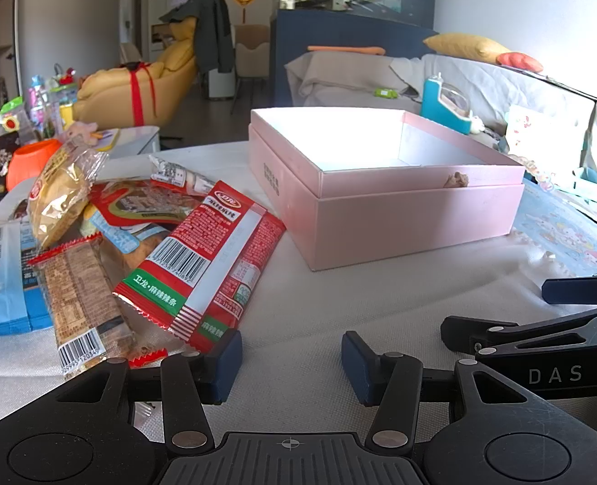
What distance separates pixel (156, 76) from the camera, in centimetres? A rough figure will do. 151 cm
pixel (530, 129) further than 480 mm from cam yes
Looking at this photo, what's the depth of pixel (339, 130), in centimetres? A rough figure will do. 38 cm
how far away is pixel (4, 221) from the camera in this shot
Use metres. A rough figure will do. 0.26 m
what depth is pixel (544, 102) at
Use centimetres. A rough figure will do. 86 cm
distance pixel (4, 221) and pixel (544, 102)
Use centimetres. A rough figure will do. 137 cm
